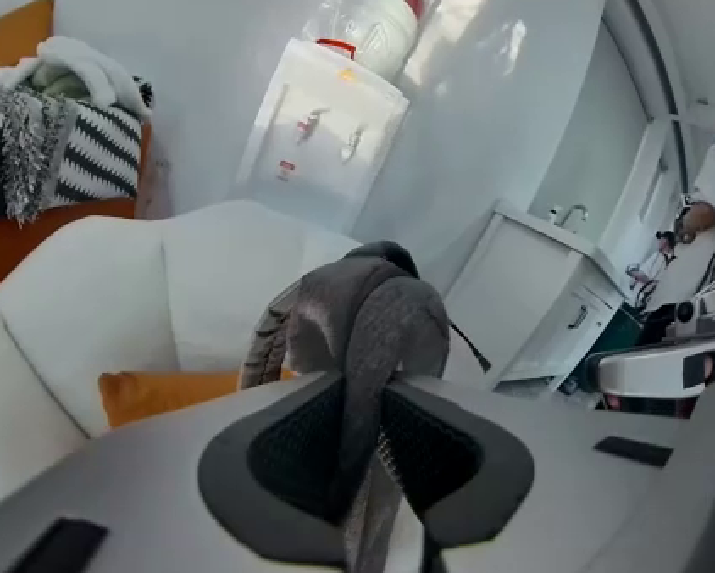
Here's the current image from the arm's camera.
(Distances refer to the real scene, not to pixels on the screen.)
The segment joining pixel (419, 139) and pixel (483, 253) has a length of 60.3 cm.
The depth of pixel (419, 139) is 82.6 cm.
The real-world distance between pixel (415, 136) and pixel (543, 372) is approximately 127.9 cm.
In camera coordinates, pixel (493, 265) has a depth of 106.6 cm.
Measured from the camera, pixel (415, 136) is 81.7 cm away.
